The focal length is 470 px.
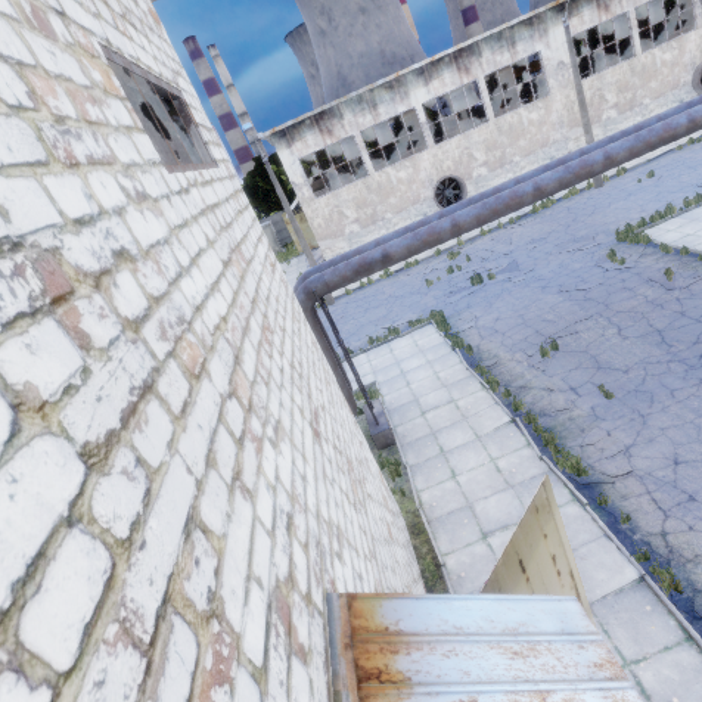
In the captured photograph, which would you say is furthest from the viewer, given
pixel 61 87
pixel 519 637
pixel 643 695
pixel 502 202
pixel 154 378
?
pixel 502 202

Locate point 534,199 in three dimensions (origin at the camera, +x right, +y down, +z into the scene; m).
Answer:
(4.59, -3.78, 11.56)

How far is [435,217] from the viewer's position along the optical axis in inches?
493

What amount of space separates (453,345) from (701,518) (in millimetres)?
9584

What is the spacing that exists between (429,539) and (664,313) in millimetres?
9849

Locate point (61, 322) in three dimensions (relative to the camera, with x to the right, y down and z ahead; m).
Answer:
(-1.06, -0.11, 1.74)

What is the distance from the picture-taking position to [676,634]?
7.07 m

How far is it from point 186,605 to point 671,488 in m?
10.0

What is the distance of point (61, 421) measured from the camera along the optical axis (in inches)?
60.7

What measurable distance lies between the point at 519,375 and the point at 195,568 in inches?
530

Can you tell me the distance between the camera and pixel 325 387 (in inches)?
301

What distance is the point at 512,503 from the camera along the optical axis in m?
10.2

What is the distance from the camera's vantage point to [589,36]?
41.2 meters

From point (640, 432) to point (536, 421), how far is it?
2.34 metres

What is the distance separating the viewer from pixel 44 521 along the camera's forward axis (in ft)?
4.35

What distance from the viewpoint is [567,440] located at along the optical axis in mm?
11171

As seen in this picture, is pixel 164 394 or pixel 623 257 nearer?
pixel 164 394

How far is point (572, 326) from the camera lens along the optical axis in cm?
1517

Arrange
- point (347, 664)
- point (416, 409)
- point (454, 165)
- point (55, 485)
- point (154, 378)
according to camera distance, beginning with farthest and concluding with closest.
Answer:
point (454, 165) > point (416, 409) > point (347, 664) > point (154, 378) > point (55, 485)

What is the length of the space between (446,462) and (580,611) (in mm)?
8707

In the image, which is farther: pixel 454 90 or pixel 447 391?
pixel 454 90

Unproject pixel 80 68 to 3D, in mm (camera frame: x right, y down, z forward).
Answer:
(-1731, -1812, 2971)

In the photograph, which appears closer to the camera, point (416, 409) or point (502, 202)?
point (502, 202)
